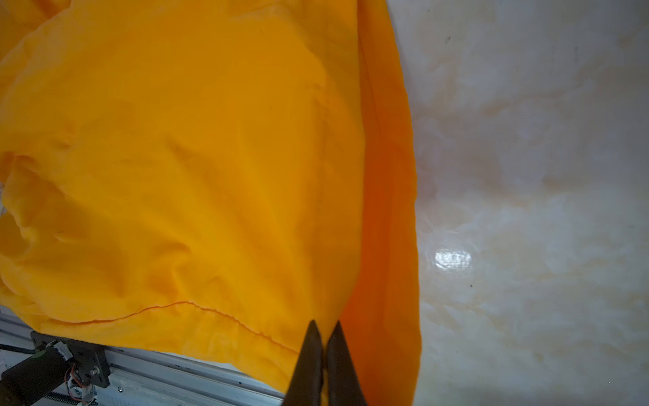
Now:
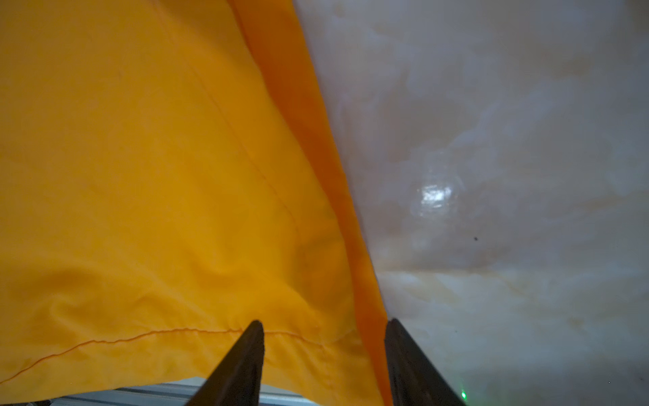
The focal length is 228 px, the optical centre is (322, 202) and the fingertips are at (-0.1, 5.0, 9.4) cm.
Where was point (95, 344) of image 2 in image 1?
[187, 305]
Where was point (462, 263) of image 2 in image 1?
[462, 301]
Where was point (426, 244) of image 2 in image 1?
[439, 285]
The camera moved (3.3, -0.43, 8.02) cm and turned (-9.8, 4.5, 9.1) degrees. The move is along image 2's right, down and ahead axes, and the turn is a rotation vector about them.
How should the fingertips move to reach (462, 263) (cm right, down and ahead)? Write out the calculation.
Same point in image 1: (462, 301)
Lens distortion: small, but non-square pixels can throw off triangulation
Depth by eye: about 10.7 cm
Right of the camera: about 6.6 cm
Down from the camera: about 2.7 cm
Offset = (right, down, depth) - fingertips = (6.6, 2.7, 10.7) - (-0.1, 5.0, 9.4) = (6.7, -2.3, 1.3) cm
Is that point where the fingertips would close? no
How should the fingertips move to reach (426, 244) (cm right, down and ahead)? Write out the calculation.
Same point in image 1: (439, 285)
Lens distortion: small, but non-square pixels can throw off triangulation
Depth by eye: about 10.6 cm
Right of the camera: about 4.8 cm
Down from the camera: about 1.8 cm
Offset = (right, down, depth) - fingertips = (4.8, 1.8, 10.6) - (-0.1, 5.0, 9.4) = (4.9, -3.2, 1.2) cm
Is that point where the fingertips would close? no
